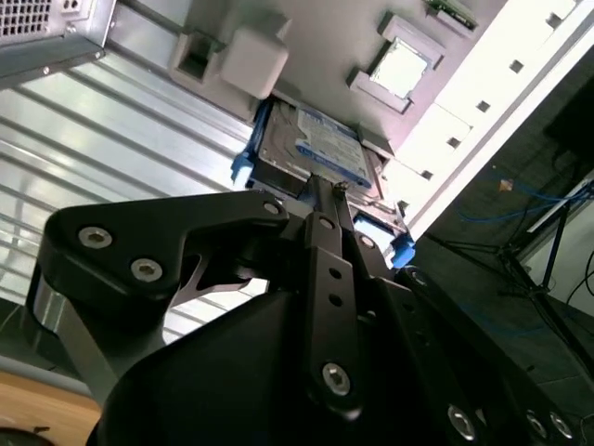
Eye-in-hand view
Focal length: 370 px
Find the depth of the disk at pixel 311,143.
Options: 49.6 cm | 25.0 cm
25.0 cm
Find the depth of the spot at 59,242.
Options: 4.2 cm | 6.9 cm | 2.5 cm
6.9 cm
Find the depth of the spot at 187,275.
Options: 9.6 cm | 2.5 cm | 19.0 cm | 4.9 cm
9.6 cm
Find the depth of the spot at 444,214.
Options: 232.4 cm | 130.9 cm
130.9 cm
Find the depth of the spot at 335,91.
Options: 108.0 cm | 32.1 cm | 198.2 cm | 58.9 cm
32.1 cm
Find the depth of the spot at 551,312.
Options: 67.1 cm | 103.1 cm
103.1 cm
